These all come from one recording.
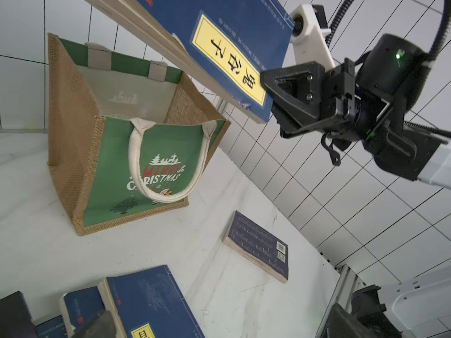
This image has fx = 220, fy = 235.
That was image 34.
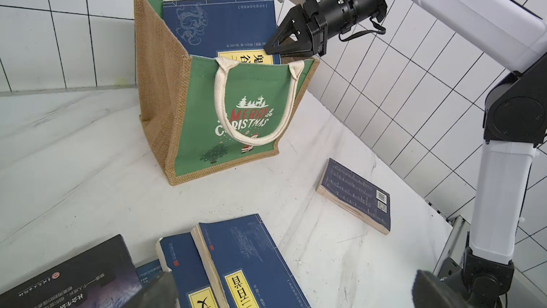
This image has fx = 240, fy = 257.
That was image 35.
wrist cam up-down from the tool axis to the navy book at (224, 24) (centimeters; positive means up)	7
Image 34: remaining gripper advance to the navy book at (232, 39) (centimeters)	18
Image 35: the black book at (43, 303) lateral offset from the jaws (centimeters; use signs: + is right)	-24
